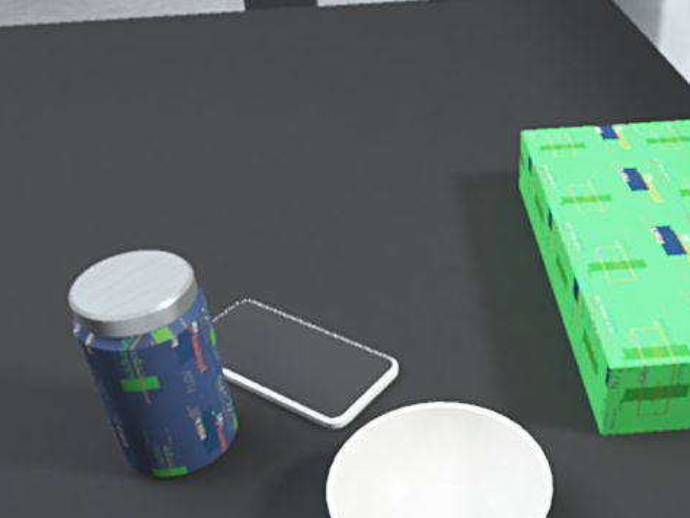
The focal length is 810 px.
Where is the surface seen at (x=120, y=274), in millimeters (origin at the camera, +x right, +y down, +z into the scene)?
(-126, 9, 476)

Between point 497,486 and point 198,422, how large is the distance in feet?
0.59

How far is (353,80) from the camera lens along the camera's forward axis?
1.04 m

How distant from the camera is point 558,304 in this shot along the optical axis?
2.021 feet

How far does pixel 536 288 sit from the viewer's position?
636mm

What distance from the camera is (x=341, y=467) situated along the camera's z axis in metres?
0.45

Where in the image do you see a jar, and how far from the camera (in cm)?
[155, 361], 45.6 cm

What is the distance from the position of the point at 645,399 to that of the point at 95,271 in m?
0.34

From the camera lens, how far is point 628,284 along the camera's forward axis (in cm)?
53.2

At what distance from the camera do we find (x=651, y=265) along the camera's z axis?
548mm

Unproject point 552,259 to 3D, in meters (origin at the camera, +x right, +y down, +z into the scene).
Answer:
(0.164, 0.000, 0.629)

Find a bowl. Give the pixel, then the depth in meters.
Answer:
[440,493], 0.468 meters

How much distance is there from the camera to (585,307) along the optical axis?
521 millimetres

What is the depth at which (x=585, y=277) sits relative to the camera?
0.54m

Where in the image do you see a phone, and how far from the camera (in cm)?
(299,364), 57.6 cm
